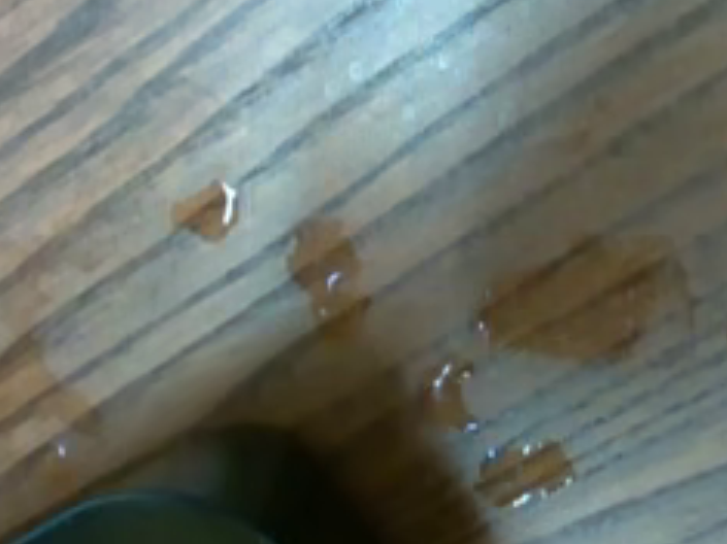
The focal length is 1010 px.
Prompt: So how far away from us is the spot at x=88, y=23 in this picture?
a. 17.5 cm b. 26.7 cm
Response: a. 17.5 cm

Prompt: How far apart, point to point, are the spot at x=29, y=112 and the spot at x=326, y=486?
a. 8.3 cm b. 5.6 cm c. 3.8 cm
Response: a. 8.3 cm

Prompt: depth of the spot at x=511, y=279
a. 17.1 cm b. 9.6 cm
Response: a. 17.1 cm

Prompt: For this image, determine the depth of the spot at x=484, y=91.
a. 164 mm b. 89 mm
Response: a. 164 mm

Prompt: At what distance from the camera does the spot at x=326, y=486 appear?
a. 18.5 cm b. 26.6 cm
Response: a. 18.5 cm

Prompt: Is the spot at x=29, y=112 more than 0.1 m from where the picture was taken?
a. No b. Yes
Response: b. Yes

